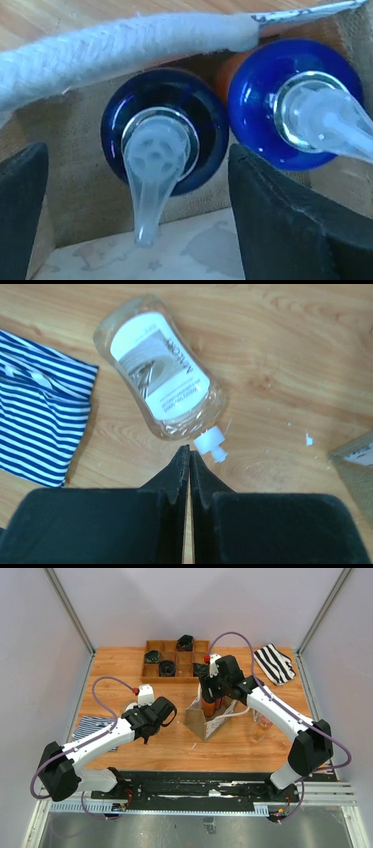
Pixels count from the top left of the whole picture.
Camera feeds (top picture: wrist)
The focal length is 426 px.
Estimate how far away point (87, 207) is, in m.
0.325
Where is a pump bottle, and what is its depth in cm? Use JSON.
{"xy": [164, 128], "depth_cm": 14.4}
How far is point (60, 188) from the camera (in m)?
0.325
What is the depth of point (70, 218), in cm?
32.6
